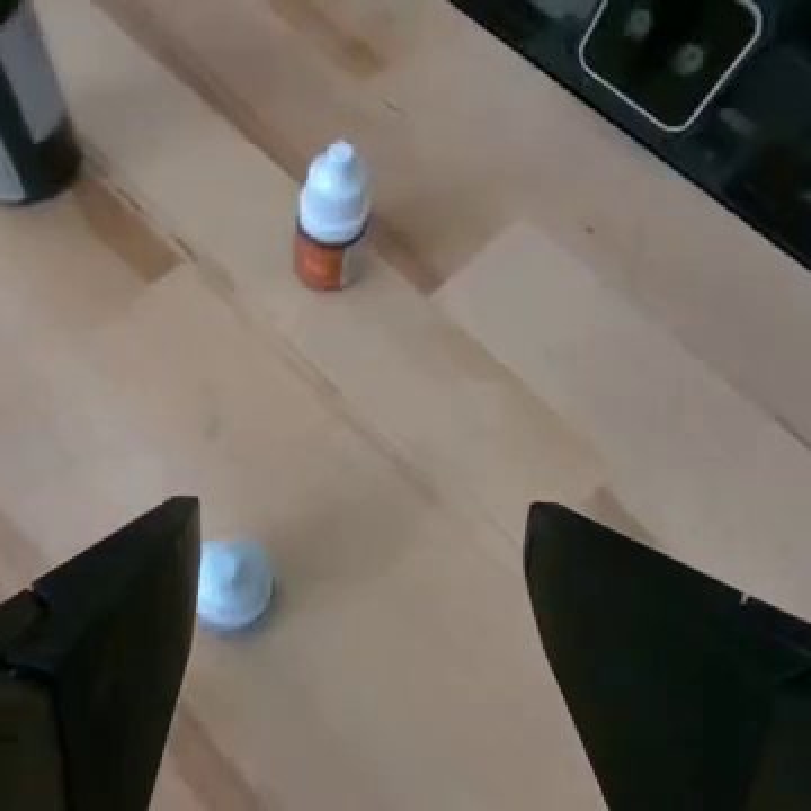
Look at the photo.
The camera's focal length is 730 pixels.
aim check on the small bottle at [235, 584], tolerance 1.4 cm No
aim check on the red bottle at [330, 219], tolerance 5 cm Yes
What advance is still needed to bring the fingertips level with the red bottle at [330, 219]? 88 mm.
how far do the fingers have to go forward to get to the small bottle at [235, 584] That'd be 19 mm.
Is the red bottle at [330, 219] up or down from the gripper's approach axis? You'd move up.
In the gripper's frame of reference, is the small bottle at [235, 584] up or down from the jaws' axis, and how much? Move the gripper 20 mm down.
